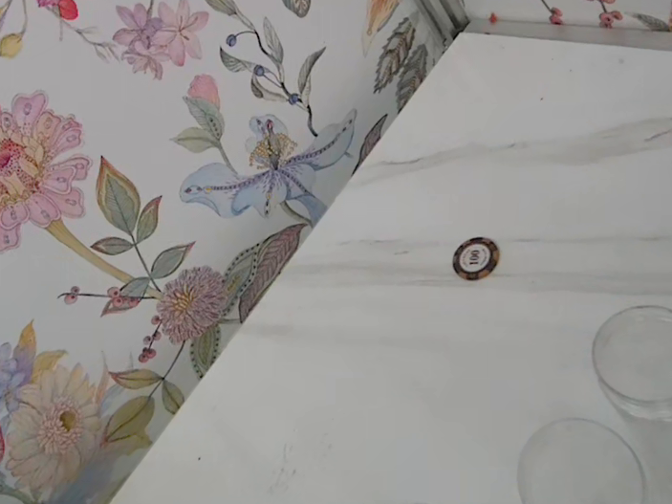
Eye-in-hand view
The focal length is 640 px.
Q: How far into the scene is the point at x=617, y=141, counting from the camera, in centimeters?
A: ~58.5 centimeters
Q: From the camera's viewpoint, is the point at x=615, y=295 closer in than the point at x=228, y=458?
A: Yes
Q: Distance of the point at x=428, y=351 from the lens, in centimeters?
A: ~57.5 centimeters
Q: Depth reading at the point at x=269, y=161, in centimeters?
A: ~75.4 centimeters
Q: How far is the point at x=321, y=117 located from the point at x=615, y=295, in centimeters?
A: ~38.8 centimeters
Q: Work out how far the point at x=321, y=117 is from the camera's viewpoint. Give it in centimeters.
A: ~77.9 centimeters
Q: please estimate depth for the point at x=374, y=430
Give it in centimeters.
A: ~56.1 centimeters
